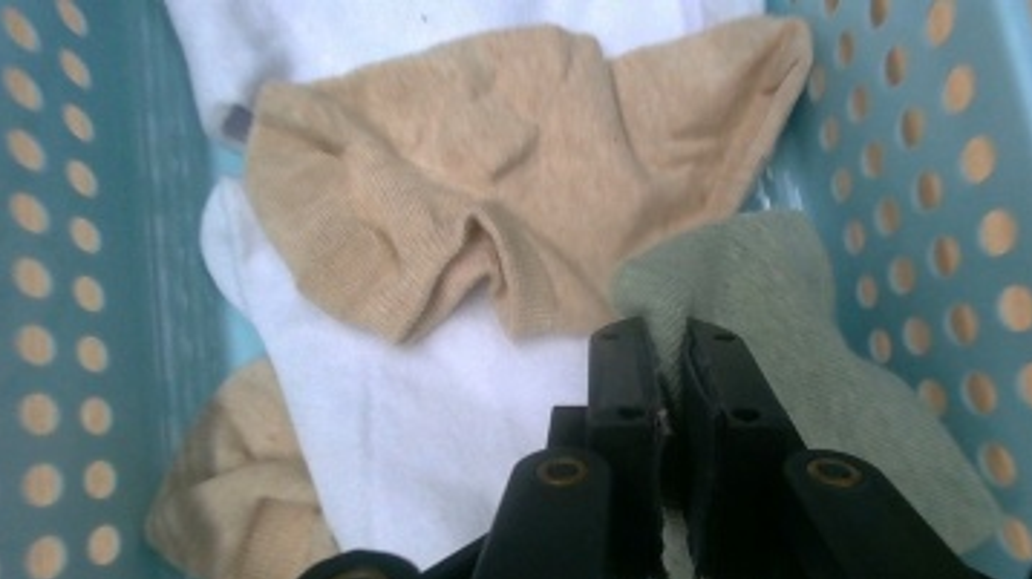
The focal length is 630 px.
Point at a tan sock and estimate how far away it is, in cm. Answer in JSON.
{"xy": [500, 159], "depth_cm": 16.0}
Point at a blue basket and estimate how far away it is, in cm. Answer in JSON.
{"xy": [923, 165], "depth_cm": 13.6}
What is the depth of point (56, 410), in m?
0.136
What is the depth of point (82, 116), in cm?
15.8
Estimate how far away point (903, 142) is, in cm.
14.1
